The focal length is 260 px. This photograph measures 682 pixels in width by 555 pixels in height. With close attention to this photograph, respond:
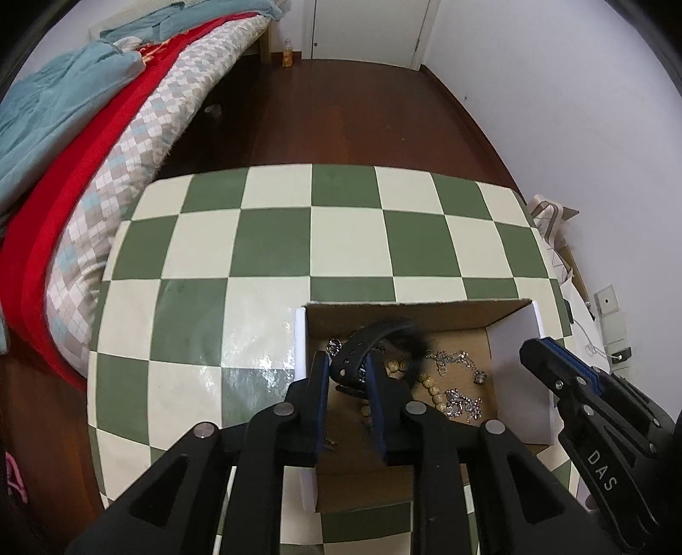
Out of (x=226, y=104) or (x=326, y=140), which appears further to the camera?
(x=226, y=104)

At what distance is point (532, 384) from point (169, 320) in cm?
31.7

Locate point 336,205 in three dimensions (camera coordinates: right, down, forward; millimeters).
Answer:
(-7, -89, 268)

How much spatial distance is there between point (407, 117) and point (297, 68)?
933 mm

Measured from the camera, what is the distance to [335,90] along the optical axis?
3.917 feet

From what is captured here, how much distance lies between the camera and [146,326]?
19.5 cm

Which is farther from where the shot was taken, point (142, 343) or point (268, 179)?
point (268, 179)

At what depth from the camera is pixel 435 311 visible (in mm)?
172

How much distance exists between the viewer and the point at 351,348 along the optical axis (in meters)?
0.12

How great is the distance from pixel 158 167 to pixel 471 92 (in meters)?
1.59

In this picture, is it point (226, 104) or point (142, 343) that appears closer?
point (142, 343)

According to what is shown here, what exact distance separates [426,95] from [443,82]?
241 millimetres

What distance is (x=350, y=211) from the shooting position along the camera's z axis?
0.873 feet

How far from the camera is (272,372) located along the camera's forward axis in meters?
0.20

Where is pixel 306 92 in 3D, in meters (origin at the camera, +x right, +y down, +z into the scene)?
(-0.206, -1.109, 1.156)

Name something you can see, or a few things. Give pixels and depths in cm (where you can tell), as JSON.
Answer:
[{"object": "wooden bead bracelet", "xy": [429, 385]}, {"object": "bed", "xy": [107, 150]}, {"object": "black perforated strap", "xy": [383, 331]}, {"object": "open cardboard box", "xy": [418, 309], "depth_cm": 16.6}]

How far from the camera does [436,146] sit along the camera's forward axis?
41.79 inches

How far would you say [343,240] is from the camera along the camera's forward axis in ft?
0.83
